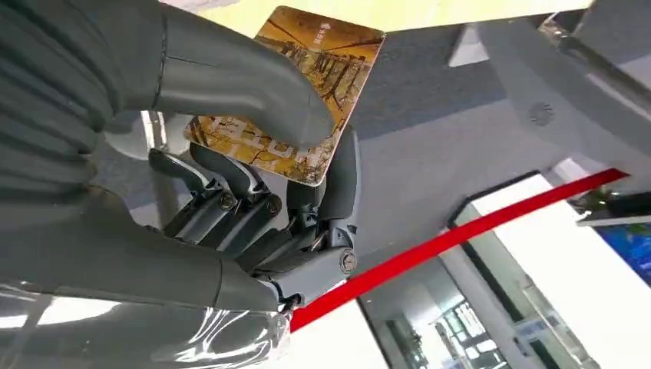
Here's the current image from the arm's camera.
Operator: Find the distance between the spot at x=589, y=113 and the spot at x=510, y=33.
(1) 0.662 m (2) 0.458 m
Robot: (2) 0.458 m
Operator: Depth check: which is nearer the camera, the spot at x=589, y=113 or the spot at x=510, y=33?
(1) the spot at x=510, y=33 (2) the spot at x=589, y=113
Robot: (2) the spot at x=589, y=113
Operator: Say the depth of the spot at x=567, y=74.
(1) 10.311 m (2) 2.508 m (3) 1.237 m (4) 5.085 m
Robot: (3) 1.237 m
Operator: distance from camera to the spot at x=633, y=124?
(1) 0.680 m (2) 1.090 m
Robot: (2) 1.090 m
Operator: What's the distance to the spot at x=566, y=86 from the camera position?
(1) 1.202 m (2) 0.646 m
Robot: (1) 1.202 m
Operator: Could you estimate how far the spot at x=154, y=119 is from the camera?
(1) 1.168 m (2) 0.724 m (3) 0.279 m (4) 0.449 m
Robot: (1) 1.168 m
